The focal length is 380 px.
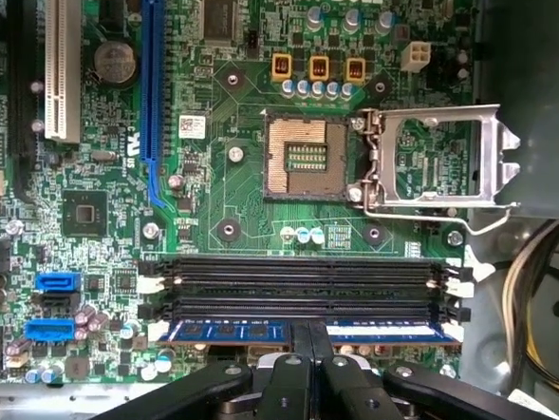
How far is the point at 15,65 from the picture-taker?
0.580ft

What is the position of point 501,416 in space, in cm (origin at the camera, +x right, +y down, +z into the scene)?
(5.1, 4.7, 8.3)

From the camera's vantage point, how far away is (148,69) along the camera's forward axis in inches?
6.98

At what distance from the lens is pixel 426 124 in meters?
0.181

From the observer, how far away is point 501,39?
0.613ft

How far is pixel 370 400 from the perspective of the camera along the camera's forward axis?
9.0cm

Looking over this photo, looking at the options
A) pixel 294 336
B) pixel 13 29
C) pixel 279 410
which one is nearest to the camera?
pixel 279 410

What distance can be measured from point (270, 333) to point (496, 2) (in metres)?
0.201

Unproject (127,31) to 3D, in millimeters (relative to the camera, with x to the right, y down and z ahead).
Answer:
(-74, -87, 183)

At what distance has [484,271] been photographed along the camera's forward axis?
0.643 feet

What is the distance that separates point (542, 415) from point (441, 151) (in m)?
0.138

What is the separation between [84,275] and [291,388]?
13.7 centimetres

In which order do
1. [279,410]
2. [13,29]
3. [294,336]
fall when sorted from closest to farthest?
[279,410] < [294,336] < [13,29]

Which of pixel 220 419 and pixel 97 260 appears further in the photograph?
pixel 97 260

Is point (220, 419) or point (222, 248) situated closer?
point (220, 419)

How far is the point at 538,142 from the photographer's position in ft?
0.520

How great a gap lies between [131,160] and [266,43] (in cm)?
8.9

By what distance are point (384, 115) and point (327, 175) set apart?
4.1cm

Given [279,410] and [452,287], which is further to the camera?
[452,287]

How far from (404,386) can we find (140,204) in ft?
0.473

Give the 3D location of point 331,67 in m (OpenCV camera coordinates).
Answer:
(0.026, -0.071, 0.190)

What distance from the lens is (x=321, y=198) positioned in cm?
18.9

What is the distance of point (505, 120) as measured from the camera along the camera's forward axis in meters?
0.181
